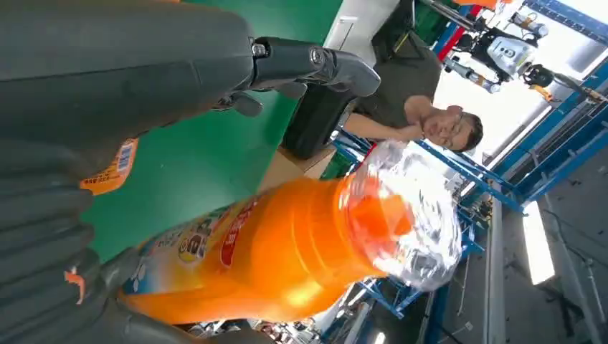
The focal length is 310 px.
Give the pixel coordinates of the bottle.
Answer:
(287,251)

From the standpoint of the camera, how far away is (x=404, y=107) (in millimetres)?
1326
